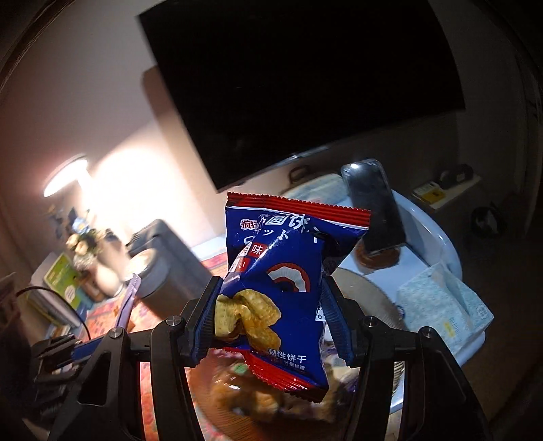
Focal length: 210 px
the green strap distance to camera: no green strap in view
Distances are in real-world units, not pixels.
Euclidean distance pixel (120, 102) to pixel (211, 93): 310 millimeters
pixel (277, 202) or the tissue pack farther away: the tissue pack
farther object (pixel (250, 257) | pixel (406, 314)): pixel (406, 314)
